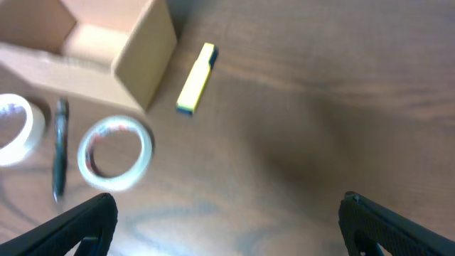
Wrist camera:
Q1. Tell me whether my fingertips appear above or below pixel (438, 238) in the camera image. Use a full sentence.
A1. In the camera image, the fingertips are above pixel (438, 238).

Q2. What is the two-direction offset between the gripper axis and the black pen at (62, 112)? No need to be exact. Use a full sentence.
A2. Move the gripper 24 centimetres to the left and 5 centimetres down.

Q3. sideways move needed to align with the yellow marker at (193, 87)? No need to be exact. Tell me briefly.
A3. My estimate is 5 centimetres to the left.

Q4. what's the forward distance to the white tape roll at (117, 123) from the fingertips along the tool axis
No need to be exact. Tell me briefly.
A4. Looks like 22 centimetres.

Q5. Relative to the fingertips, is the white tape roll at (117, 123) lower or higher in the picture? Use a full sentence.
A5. In the picture, the white tape roll at (117, 123) appears higher than the fingertips.

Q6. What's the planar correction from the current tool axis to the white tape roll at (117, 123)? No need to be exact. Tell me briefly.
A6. Shift 15 centimetres to the left and 6 centimetres down.

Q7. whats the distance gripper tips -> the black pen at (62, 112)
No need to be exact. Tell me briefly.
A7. Looks like 34 centimetres.

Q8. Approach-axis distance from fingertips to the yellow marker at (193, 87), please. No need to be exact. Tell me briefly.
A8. That'd be 25 centimetres.

